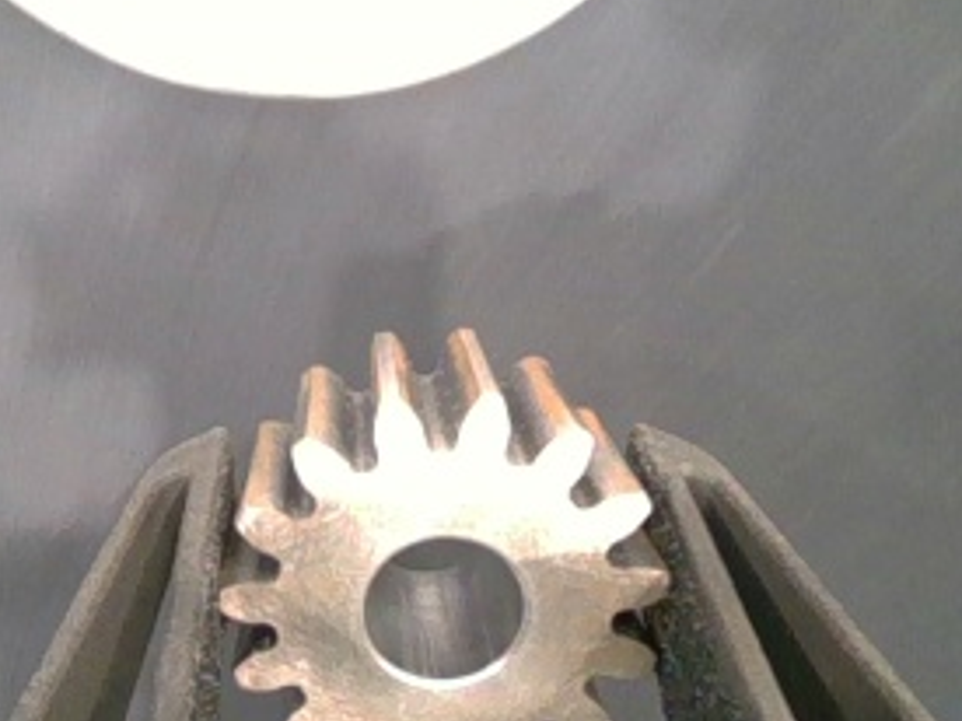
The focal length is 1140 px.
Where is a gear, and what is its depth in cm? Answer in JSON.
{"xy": [449, 505], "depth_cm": 9.9}
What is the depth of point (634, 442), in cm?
11.5
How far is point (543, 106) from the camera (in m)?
0.169
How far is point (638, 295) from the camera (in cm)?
17.5
